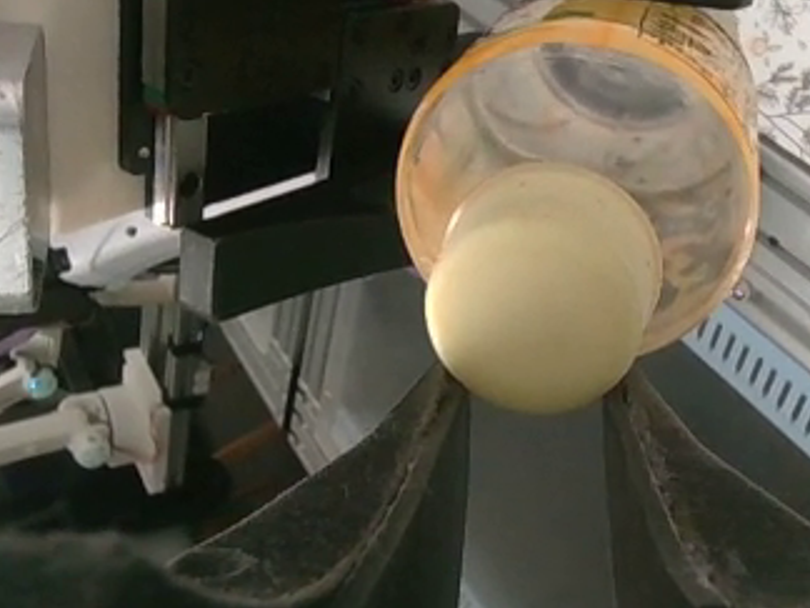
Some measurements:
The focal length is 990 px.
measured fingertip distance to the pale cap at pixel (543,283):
2.5 cm
